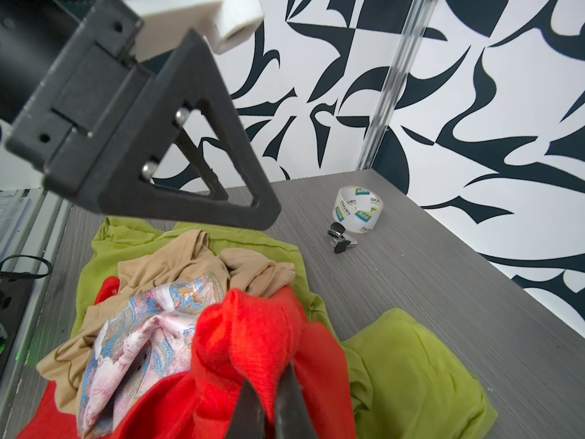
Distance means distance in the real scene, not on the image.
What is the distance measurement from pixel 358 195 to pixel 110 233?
44.8 cm

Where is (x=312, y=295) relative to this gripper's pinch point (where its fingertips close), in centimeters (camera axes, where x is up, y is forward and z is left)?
(-4.2, 23.3, -3.4)

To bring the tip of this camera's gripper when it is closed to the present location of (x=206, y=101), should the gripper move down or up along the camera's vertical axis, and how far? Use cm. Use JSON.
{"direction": "up", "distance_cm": 9.2}

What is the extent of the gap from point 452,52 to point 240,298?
0.66m

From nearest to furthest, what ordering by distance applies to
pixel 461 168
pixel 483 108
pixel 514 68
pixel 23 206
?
1. pixel 23 206
2. pixel 514 68
3. pixel 483 108
4. pixel 461 168

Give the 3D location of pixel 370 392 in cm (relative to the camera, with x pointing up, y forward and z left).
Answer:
(-15.7, 24.4, -7.4)

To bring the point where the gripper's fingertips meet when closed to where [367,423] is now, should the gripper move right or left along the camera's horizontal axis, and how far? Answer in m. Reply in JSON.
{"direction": "right", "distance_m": 0.079}

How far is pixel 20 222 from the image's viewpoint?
36.1 cm

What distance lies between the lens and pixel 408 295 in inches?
15.77

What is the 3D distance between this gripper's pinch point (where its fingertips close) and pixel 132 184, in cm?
7.8

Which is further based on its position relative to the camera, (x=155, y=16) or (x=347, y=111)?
(x=347, y=111)

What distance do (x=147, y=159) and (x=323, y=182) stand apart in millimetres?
558

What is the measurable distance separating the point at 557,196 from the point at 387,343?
0.39m

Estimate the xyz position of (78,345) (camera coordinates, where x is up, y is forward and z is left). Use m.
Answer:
(-0.104, 0.198, 0.188)

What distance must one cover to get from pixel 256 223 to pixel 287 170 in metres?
0.56

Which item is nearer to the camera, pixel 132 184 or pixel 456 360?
pixel 132 184

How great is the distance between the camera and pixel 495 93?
0.49 m

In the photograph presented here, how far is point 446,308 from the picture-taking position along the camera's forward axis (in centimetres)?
39.5

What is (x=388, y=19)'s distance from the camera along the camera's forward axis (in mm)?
553

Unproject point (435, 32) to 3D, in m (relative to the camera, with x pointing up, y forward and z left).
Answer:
(0.371, 0.553, -0.299)

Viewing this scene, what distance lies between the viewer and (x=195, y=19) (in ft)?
0.43

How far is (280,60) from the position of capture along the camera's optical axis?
50.2 cm

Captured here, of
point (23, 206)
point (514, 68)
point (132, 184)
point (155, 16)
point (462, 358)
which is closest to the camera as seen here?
point (132, 184)

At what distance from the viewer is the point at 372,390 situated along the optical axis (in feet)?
0.84

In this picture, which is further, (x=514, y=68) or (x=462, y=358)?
(x=514, y=68)

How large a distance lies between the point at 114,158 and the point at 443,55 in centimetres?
67.5

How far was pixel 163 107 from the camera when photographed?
0.08 m
